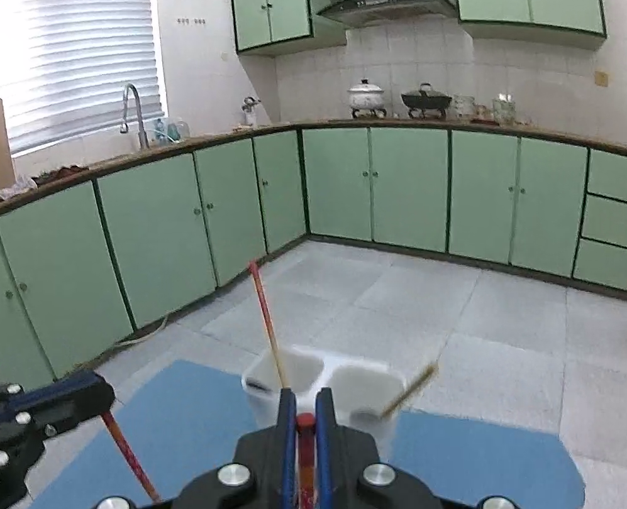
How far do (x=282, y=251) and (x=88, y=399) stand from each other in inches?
89.51

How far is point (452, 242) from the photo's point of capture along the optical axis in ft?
6.706

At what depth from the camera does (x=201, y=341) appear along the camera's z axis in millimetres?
1542

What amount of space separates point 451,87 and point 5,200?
7.927 feet

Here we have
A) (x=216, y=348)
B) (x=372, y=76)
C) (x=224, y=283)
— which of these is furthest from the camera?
(x=372, y=76)

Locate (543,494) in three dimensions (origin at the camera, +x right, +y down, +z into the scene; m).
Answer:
(0.251, 0.245, 0.298)

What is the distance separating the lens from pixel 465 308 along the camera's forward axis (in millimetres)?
1623

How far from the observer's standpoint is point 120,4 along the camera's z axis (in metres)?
1.672

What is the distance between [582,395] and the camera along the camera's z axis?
1.024 m

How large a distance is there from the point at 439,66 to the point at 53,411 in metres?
2.592

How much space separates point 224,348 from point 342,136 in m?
1.375

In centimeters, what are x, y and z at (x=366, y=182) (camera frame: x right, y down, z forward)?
(30.9, -42.2, 221.1)

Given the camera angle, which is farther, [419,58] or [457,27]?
[419,58]

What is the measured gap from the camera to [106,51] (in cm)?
169.6

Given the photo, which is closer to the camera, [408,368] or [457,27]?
[408,368]

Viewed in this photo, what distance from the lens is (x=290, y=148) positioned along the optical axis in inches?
89.86

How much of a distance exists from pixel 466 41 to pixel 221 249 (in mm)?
1939

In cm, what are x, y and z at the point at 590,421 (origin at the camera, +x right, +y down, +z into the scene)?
(89.9, 49.7, 91.2)

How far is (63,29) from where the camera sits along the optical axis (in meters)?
1.444

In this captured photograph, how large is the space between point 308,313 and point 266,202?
2.520 ft

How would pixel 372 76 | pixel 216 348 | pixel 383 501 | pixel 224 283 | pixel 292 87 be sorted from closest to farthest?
pixel 383 501 < pixel 216 348 < pixel 224 283 < pixel 372 76 < pixel 292 87

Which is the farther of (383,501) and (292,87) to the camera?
(292,87)

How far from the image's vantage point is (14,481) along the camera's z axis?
0.090 meters
